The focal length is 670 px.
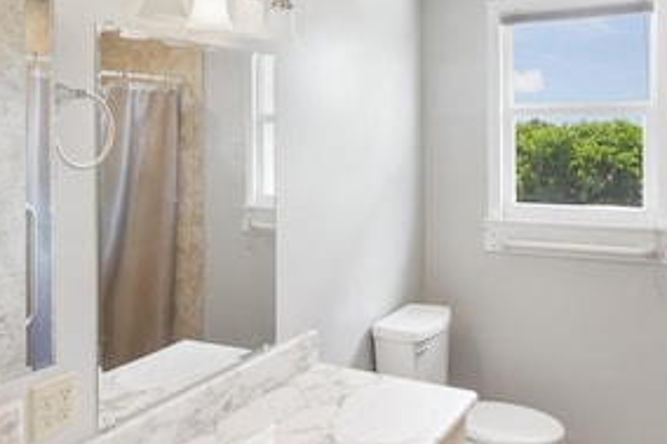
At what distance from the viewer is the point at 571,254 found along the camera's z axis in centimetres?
310

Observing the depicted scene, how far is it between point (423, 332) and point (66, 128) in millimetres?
1844

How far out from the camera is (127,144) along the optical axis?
161cm

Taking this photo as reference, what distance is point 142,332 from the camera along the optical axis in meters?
1.70

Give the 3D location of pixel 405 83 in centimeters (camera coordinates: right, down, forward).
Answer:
(33, -66, 312)

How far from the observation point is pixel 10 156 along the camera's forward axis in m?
1.32

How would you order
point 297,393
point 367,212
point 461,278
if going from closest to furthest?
point 297,393, point 367,212, point 461,278

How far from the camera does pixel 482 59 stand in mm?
3184

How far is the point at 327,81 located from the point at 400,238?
939mm

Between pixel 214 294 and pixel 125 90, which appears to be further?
pixel 214 294

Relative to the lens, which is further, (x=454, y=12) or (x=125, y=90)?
(x=454, y=12)

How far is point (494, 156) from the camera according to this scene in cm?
323

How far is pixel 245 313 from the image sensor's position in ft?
6.85

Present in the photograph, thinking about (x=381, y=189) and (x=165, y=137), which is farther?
(x=381, y=189)

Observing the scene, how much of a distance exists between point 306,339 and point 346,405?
37 cm

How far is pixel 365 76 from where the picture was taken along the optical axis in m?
2.77

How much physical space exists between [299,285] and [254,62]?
78 centimetres

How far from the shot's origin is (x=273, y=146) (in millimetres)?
2194

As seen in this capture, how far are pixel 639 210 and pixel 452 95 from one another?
969 mm

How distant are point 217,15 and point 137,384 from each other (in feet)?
3.17

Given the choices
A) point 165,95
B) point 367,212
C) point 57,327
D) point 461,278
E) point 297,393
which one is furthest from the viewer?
point 461,278

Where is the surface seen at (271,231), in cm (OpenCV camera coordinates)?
(-21, 2, 219)

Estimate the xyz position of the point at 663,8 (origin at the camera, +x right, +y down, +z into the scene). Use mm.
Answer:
(1375, -910, 2854)
